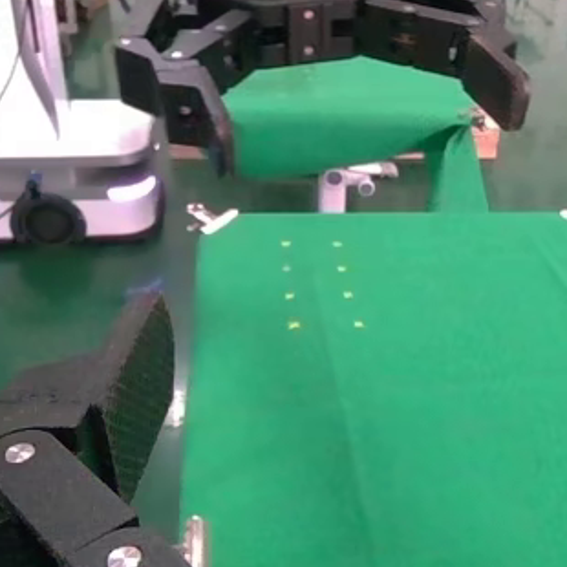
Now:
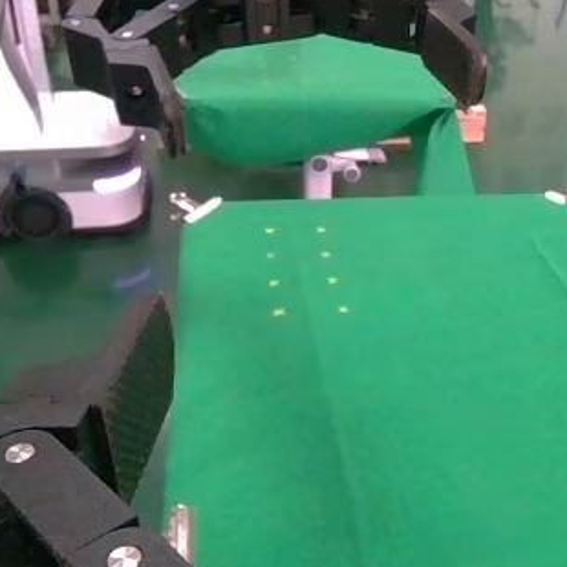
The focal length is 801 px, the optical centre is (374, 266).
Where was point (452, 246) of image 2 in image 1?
[467, 262]
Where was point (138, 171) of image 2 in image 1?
[152, 180]
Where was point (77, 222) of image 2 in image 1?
[91, 229]
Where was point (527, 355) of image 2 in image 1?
[542, 374]
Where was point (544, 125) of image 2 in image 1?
[556, 142]
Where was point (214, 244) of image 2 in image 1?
[231, 256]
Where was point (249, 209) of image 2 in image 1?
[265, 221]
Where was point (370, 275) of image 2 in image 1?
[385, 290]
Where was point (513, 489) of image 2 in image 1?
[527, 508]
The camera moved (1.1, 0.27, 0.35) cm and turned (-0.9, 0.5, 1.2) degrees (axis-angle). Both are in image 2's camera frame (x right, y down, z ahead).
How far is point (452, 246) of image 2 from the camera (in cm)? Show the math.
In image 1: (467, 262)
Lens distortion: small
Corrected for the turn = (467, 262) rotated by (0.9, -0.5, -1.2) degrees = (460, 248)
Disparity in x = 460 − 452 = 8 px, too small to triangulate
Depth by eye ≈ 100.9 cm
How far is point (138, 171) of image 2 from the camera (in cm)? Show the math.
In image 1: (152, 180)
Lens distortion: small
Corrected for the turn = (152, 180) rotated by (0.9, -0.5, -1.2) degrees = (142, 172)
Disparity in x = 142 − 138 = 4 px, too small to triangulate
Depth by eye ≈ 187.5 cm
